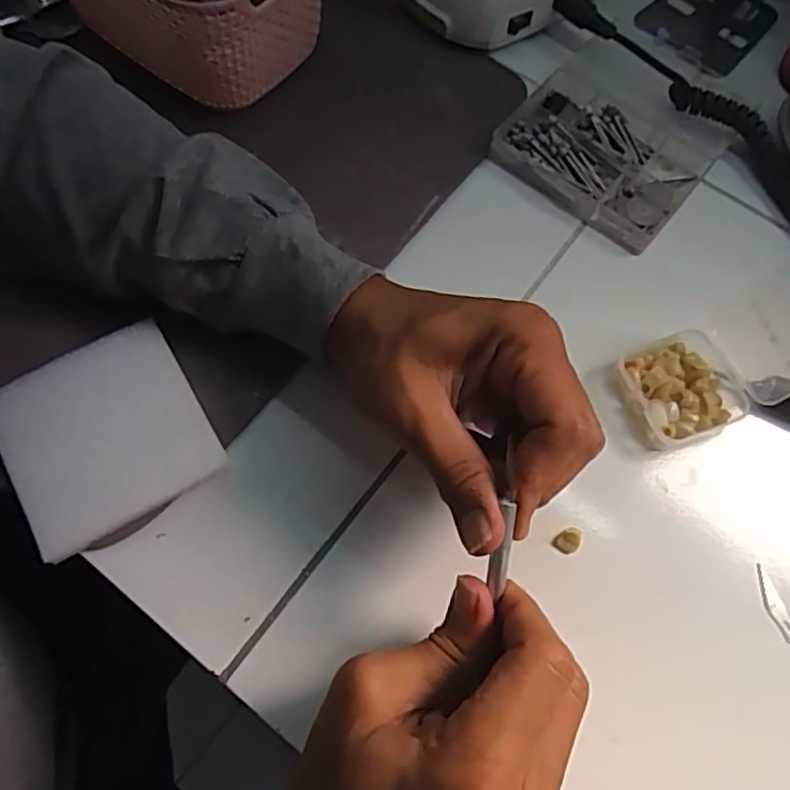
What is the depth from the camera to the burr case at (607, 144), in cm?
40.6
